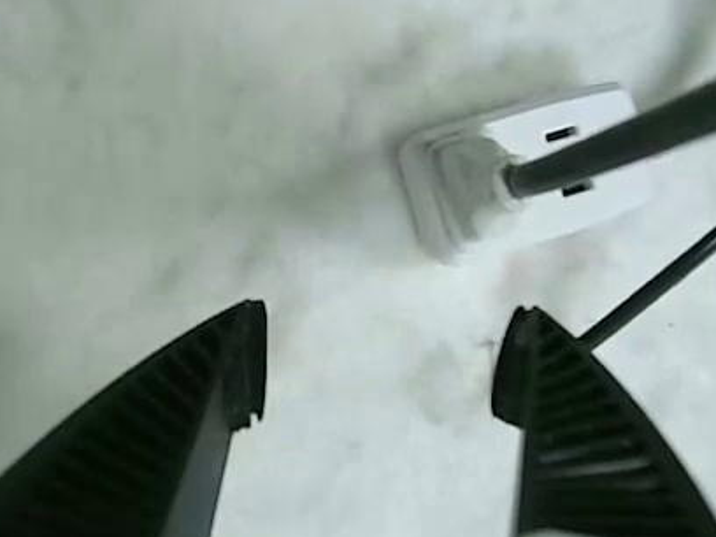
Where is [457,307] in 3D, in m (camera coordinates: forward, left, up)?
(0.186, -0.023, -0.009)

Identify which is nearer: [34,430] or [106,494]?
[106,494]

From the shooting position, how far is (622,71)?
0.628 ft

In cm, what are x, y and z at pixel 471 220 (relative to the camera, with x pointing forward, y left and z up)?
(16.2, -2.3, 1.0)

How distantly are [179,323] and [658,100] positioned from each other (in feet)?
0.410

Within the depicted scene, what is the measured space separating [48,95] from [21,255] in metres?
0.036

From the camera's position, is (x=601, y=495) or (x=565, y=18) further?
(x=565, y=18)

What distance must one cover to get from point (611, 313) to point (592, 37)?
0.066 m

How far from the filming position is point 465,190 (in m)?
0.160

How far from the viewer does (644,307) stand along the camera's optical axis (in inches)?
7.20

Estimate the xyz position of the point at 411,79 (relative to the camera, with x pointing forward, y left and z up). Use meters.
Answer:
(0.185, -0.013, 0.044)

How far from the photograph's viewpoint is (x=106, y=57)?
0.176m

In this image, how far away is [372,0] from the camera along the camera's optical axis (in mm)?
184

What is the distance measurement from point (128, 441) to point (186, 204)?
0.087m

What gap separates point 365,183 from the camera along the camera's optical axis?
184 mm

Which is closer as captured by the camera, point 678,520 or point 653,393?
point 678,520

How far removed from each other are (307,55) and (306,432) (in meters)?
0.087

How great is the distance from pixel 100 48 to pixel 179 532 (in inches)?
4.77

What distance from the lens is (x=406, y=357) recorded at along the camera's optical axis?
0.606 ft

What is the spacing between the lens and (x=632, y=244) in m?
0.192

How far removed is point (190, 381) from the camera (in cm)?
11.4
